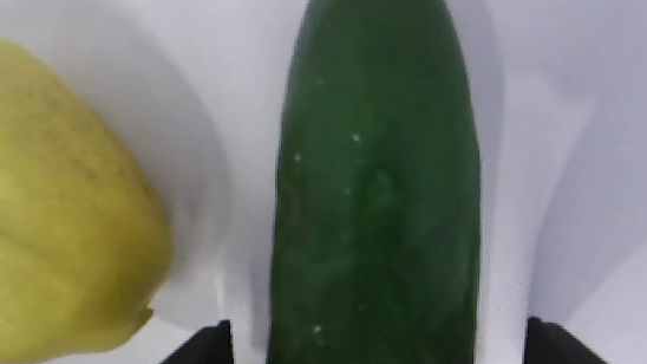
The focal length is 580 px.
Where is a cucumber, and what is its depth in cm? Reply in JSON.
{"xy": [372, 277], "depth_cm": 9.9}
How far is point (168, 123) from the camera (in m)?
0.132
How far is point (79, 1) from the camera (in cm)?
12.7
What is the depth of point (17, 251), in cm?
9.8
